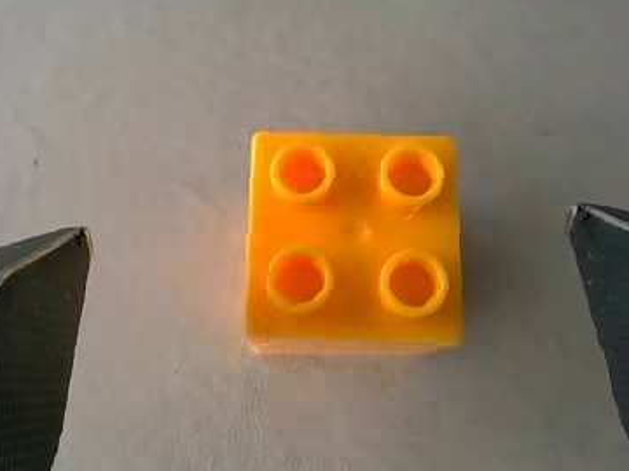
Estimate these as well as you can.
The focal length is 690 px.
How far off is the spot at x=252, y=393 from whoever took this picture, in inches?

about 4.8in

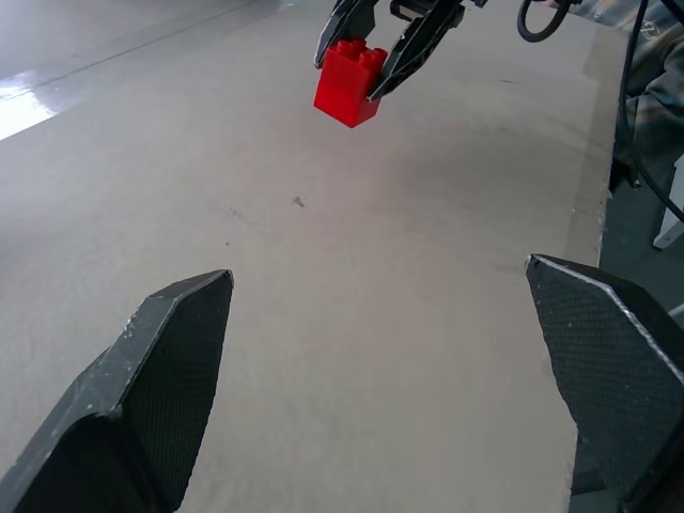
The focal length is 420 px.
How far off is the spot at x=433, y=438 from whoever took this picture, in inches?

about 6.7in

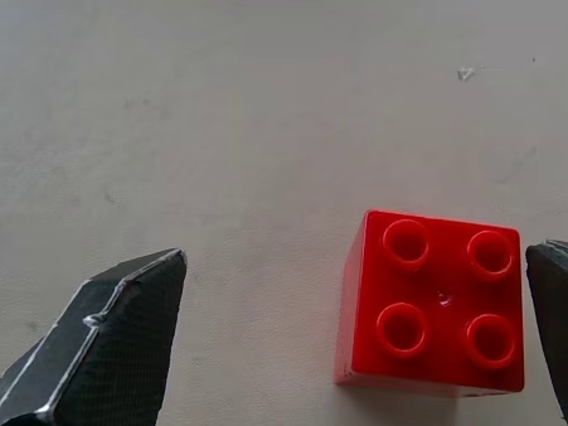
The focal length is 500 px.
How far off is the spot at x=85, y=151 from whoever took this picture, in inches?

about 5.4in

